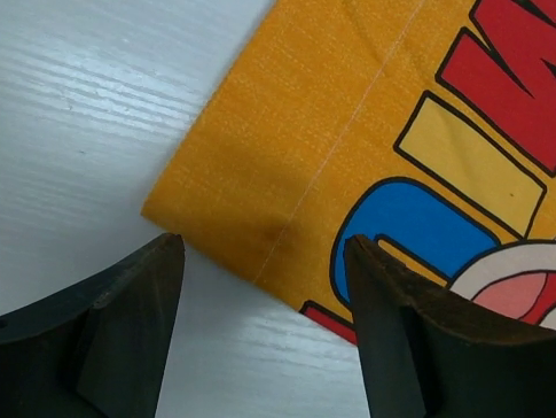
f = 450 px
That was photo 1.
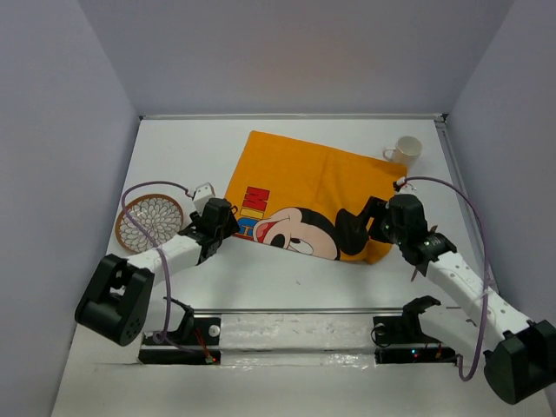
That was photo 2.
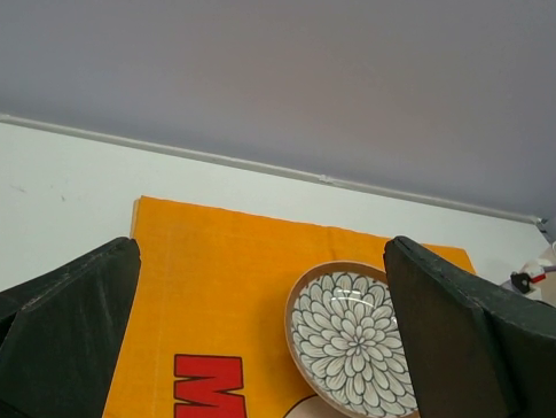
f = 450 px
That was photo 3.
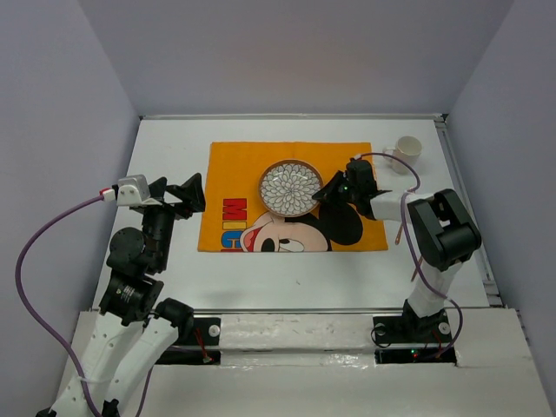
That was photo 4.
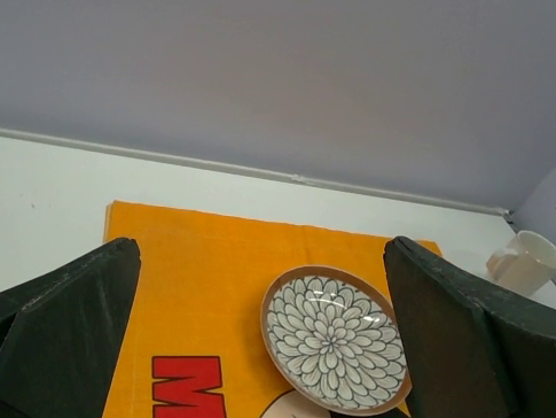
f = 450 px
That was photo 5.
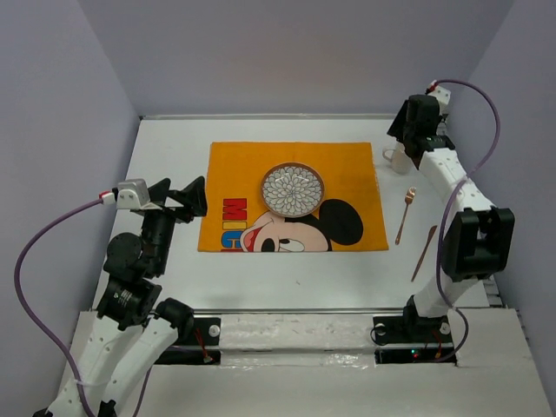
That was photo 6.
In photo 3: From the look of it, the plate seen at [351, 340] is 22 inches from the camera.
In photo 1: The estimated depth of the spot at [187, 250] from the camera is 6 inches.
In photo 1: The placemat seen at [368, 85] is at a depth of 7 inches.
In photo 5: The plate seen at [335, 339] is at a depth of 23 inches.
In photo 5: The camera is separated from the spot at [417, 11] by 26 inches.
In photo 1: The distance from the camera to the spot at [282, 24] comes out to 6 inches.
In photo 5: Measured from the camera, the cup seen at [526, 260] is 27 inches away.
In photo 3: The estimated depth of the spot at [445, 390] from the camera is 4 inches.
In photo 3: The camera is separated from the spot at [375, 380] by 21 inches.
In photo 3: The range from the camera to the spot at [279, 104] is 28 inches.
